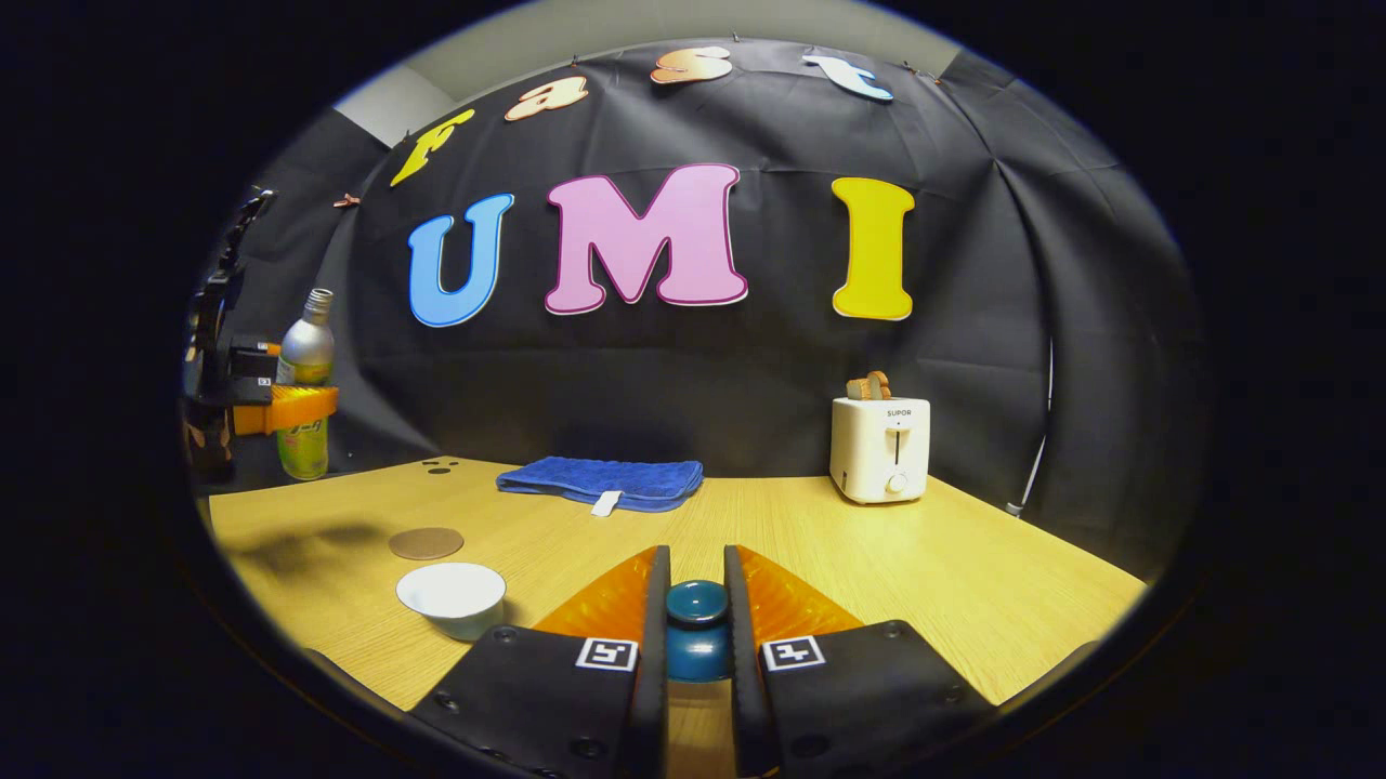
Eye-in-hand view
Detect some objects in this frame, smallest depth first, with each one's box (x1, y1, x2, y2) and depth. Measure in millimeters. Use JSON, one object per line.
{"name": "white toaster", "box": [829, 397, 930, 503], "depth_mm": 410}
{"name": "blue towel", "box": [496, 457, 703, 512], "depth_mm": 523}
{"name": "pink letter M", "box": [545, 164, 748, 315], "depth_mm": 539}
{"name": "blue letter U", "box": [408, 194, 514, 328], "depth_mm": 616}

